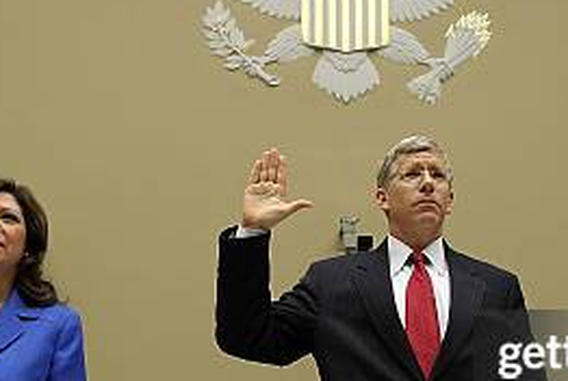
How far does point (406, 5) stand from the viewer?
24.1 ft

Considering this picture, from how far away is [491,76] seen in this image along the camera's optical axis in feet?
23.9

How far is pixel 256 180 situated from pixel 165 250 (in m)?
4.69

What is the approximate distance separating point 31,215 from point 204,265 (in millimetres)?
4562

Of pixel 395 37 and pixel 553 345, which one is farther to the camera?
pixel 395 37

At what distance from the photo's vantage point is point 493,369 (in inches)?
66.4

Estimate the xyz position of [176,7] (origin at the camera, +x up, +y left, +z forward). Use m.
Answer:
(1.09, 0.64, 7.39)

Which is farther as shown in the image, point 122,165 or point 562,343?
point 122,165

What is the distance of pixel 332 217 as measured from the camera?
23.3ft

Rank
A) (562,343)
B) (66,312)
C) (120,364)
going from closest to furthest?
(562,343)
(66,312)
(120,364)

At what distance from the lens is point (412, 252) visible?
8.25 feet

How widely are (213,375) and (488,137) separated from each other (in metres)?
2.13

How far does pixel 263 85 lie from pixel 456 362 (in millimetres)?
5080

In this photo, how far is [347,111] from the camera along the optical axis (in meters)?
7.26

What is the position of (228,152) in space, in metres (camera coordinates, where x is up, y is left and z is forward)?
(0.22, 0.32, 7.23)

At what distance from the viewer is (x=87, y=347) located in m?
6.92

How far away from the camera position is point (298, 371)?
6.88 metres

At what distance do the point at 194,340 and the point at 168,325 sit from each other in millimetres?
172

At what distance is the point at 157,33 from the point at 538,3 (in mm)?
2297

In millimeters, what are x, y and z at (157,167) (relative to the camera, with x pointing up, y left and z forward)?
(131, 734, 7193)

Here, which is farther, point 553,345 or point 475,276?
point 475,276

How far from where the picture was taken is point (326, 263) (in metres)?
2.51

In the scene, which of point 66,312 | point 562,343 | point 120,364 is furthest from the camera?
point 120,364
